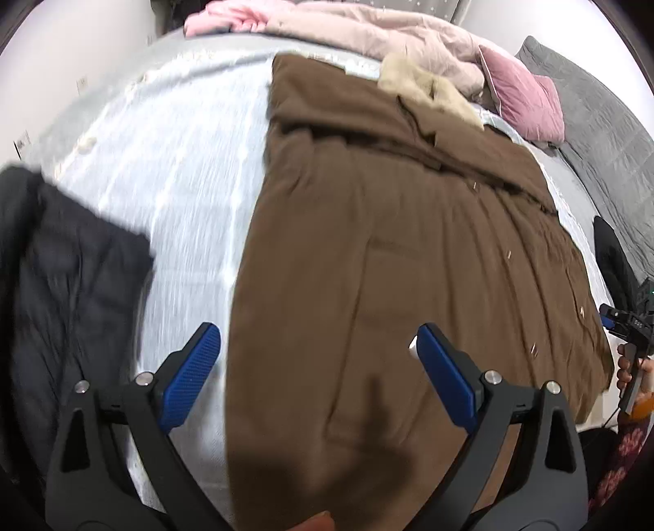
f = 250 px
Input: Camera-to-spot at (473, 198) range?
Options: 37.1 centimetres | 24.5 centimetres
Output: 24.5 centimetres
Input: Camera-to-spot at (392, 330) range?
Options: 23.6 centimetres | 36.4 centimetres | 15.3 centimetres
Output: 15.3 centimetres
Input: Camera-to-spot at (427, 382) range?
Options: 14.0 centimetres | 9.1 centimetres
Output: 14.0 centimetres
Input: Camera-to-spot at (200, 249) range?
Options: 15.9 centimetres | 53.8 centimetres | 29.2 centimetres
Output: 15.9 centimetres
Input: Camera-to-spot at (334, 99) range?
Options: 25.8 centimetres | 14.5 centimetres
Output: 25.8 centimetres
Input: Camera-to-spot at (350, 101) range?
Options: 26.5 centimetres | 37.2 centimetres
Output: 26.5 centimetres
